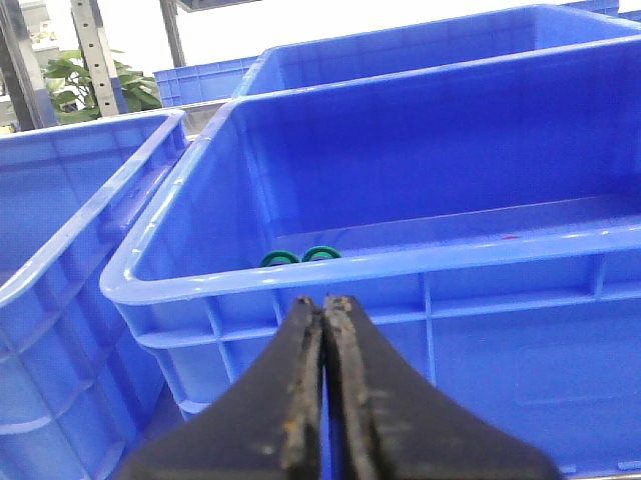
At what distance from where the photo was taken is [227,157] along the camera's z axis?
423mm

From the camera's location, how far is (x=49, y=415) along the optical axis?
0.854 ft

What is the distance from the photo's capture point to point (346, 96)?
0.48 metres

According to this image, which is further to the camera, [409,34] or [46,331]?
[409,34]

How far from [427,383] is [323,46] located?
30.09 inches

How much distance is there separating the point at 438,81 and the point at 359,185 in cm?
13.0

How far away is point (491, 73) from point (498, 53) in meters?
0.35

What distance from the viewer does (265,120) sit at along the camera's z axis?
1.610ft

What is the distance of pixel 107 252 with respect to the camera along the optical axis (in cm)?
31.0

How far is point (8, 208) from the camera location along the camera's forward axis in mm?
536

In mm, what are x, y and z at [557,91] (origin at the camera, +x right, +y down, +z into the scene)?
(223, -120, 469)

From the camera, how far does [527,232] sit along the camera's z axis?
488mm

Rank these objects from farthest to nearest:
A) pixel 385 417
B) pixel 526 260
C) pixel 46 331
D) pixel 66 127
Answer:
pixel 66 127 → pixel 46 331 → pixel 526 260 → pixel 385 417

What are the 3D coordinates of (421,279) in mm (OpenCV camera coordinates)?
(42, 26, 205)

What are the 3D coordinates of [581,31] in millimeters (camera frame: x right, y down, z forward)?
(318, -228, 606)

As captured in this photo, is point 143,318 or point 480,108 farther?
point 480,108

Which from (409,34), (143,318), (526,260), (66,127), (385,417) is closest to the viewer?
(385,417)

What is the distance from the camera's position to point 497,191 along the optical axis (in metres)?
0.52

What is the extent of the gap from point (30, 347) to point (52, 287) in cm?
3.2

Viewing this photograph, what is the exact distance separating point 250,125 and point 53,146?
20.4 cm

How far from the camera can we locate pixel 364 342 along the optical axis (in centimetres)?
9.2

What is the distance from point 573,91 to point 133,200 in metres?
0.40

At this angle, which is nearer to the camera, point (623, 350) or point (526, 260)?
point (526, 260)
